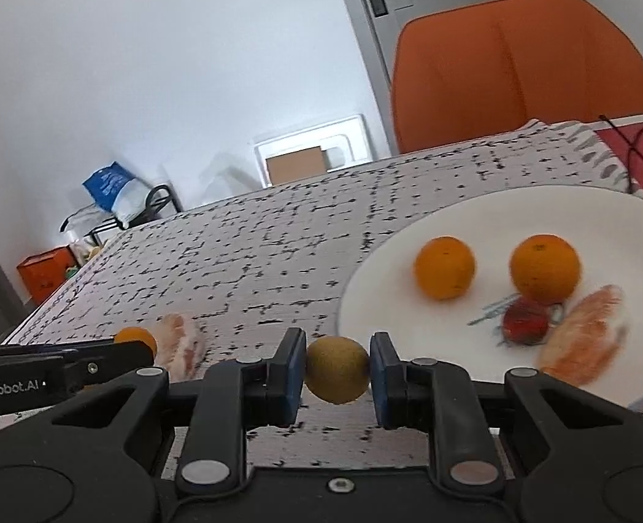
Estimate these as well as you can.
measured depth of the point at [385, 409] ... 9.8 centimetres.
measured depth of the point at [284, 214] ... 50.6 centimetres.
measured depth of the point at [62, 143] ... 205.4 centimetres.
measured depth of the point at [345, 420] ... 23.5 centimetres.
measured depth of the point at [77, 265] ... 221.7 centimetres.
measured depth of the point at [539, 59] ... 69.4 centimetres.
